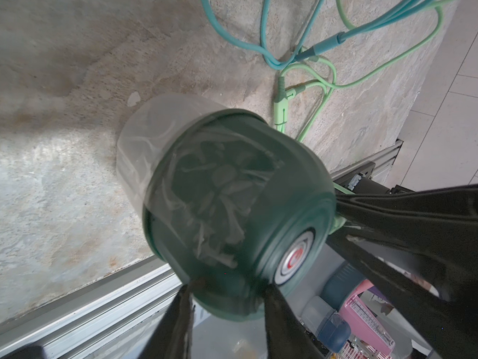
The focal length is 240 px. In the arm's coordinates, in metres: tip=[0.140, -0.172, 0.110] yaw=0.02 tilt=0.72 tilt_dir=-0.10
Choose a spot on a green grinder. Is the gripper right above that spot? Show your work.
Green grinder: at (225, 237)
Where the gripper would land: (228, 291)
Offset right in the picture: about 0.000 m
Offset up in the picture: about 0.029 m
Picture right, in the arm's axes = (cos(yaw), sin(yaw)) = (cos(0.02), sin(0.02)) = (1.000, 0.020)
Picture up, in the arm's axes = (-sin(yaw), cos(yaw)) = (-0.020, 1.000)
Move = offset right * picture right + offset up * picture up = 0.000 * (1.000, 0.020) + 0.029 * (-0.020, 1.000) = (-0.001, 0.029) m
Target = tip + move = (0.140, -0.172) + (-0.001, 0.029) = (0.139, -0.143) m
Distance to move = sqrt((-0.001)^2 + 0.029^2) = 0.029 m
Lined up (within 0.02 m)? 0.029 >= 0.02, so no
